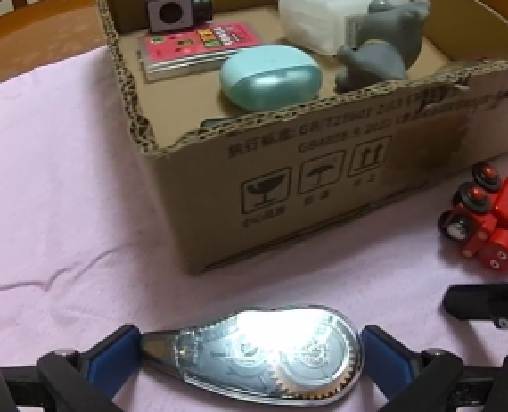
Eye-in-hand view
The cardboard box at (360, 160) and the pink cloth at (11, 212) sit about 19 centimeters from each other.
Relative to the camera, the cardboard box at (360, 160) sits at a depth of 16 centimeters.
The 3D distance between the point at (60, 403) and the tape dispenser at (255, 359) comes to 8 centimeters.
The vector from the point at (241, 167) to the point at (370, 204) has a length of 9 centimeters.
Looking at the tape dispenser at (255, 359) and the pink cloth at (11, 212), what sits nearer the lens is the tape dispenser.
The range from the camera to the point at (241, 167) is 13 centimeters.
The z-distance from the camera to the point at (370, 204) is 19 centimeters.
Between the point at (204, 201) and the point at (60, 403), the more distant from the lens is the point at (204, 201).
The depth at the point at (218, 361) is 13 centimeters.
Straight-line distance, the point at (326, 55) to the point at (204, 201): 17 centimeters.
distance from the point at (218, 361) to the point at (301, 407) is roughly 4 centimeters
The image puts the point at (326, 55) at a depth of 25 centimeters.
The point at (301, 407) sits 13 centimeters from the camera.
